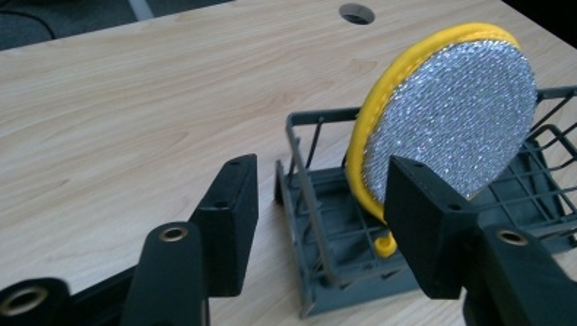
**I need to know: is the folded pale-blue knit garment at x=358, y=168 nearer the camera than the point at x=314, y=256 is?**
I can't spot any folded pale-blue knit garment.

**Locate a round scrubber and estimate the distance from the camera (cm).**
x=450, y=119, 16.8 centimeters

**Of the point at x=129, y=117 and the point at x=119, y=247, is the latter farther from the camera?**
no

